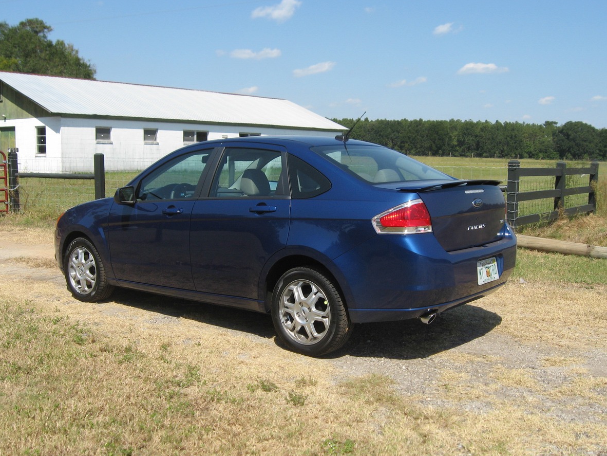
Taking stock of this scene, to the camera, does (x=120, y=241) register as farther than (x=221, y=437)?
Yes

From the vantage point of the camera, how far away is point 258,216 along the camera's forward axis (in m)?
5.12

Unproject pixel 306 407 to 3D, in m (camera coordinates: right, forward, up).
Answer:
(0.02, 3.89, -1.09)

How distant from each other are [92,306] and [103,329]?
1.01 meters

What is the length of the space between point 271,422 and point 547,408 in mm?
1697

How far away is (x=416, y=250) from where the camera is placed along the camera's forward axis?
4.41 metres

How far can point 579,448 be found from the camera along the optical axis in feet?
11.1

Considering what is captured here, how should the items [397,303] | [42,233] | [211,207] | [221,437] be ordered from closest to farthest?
1. [221,437]
2. [397,303]
3. [211,207]
4. [42,233]

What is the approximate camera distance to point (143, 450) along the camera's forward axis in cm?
327

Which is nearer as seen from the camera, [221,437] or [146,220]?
[221,437]

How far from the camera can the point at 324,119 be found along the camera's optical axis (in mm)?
47320

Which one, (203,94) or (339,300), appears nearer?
(339,300)

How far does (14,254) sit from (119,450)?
756 cm

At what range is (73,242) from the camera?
6788 millimetres

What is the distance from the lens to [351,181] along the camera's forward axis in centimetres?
477

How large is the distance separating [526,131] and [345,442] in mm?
64670

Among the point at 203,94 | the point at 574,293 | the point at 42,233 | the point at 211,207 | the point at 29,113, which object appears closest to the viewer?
the point at 211,207

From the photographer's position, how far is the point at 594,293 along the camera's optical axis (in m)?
7.06

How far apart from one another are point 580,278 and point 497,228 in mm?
3115

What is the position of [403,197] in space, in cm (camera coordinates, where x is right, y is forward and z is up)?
(70, 449, 22)

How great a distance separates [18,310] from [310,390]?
338 cm

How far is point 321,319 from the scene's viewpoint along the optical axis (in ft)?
15.8

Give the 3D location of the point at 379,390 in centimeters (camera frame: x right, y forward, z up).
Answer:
(49, 417, -106)
